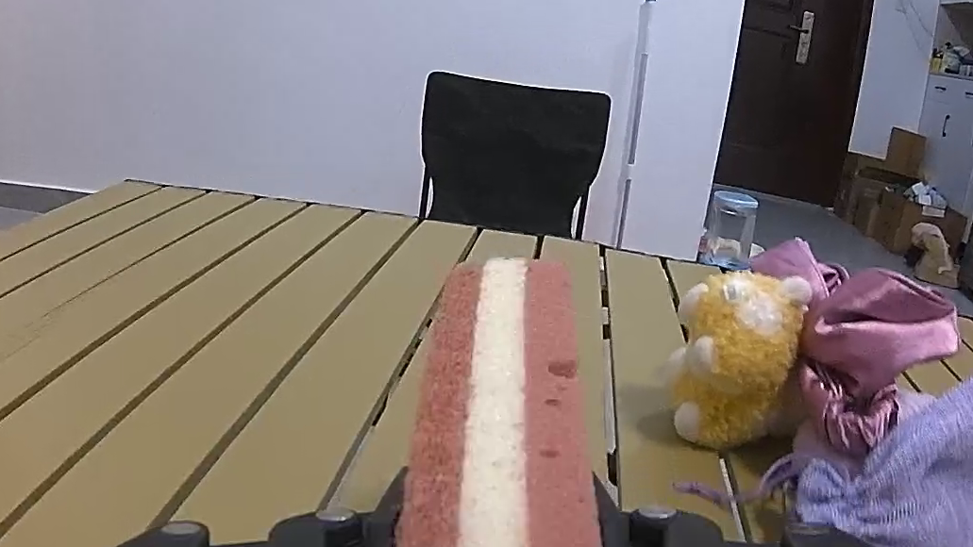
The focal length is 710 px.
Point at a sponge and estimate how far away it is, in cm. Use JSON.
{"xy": [498, 530], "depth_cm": 10.0}
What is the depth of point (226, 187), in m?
1.945
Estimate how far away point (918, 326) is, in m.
0.279
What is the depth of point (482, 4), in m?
1.707
